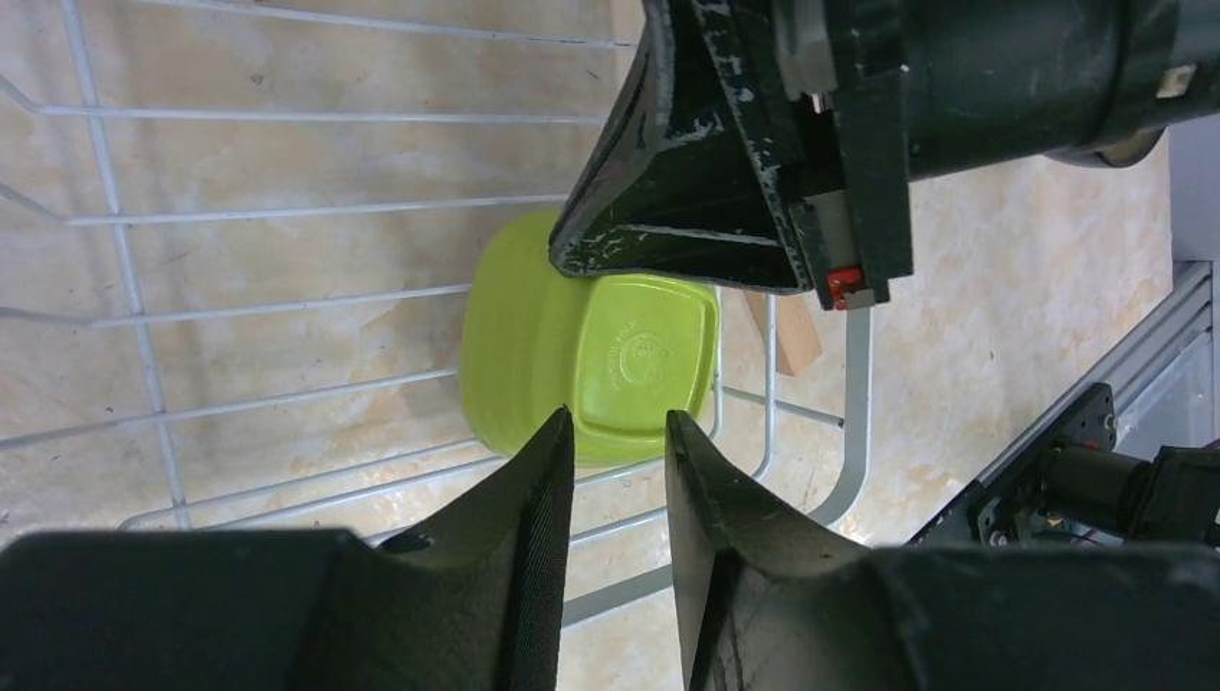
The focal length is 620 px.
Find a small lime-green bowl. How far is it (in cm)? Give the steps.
Pixel: (594, 346)
Edges: (464, 324), (714, 360)
Apparent size = √((714 − 464)² + (360 − 324)²) = 253 px
Actual size ≈ 9.2 cm
Distance from the camera = focal length × actual size / apparent size = 620 × 9.2 / 253 = 22.5 cm
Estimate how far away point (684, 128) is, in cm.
12.2
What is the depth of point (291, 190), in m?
0.22
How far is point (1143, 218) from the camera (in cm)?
53.9
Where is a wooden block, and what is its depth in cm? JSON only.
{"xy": [799, 344], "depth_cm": 33.8}
